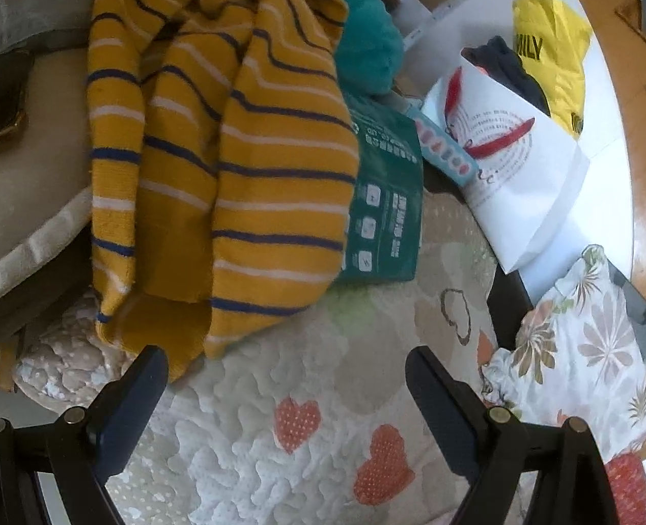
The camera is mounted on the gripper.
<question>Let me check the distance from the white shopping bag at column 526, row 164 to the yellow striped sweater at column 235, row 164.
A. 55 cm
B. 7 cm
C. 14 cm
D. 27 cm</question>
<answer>A</answer>
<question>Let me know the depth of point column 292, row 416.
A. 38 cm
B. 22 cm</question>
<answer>B</answer>
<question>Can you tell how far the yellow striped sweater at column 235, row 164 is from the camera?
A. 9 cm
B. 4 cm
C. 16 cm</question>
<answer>C</answer>
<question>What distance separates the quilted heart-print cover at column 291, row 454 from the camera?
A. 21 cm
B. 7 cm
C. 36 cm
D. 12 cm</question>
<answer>A</answer>
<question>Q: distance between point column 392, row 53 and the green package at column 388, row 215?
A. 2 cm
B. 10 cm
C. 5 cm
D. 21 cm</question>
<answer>D</answer>
